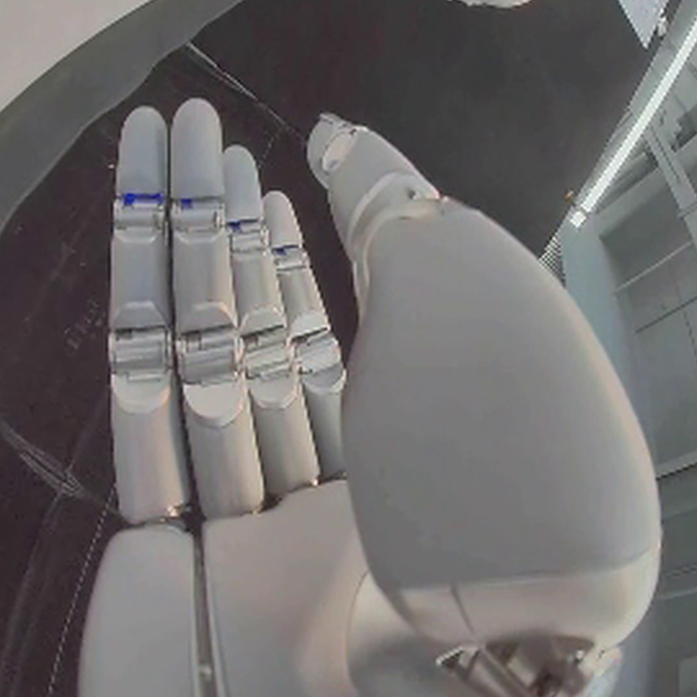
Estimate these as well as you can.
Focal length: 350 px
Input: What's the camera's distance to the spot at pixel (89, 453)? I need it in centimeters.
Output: 57.8
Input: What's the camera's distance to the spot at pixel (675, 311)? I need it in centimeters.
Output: 192.9
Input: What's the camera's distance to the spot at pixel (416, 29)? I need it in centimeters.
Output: 80.6
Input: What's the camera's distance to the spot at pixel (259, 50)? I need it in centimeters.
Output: 86.0
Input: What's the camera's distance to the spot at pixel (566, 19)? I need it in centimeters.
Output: 72.6
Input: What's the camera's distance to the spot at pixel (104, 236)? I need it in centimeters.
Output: 66.6
